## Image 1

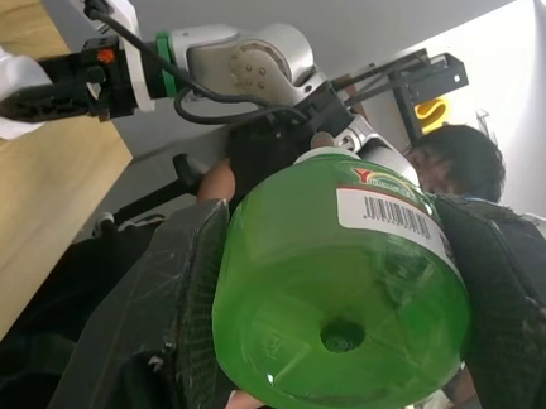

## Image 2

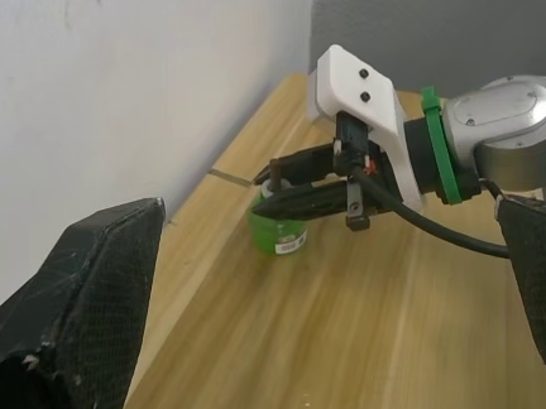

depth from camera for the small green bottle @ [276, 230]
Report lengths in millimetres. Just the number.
366
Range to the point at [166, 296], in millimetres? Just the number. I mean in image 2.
359
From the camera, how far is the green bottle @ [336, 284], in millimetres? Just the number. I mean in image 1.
75
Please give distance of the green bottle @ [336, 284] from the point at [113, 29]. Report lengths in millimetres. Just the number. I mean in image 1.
343
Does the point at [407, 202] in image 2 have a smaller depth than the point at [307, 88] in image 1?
yes
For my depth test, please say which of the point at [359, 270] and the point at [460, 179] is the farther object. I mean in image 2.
point at [359, 270]
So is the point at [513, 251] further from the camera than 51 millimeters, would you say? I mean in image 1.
yes
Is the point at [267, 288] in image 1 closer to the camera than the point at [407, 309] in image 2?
yes
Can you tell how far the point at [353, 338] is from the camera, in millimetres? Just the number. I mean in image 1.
78
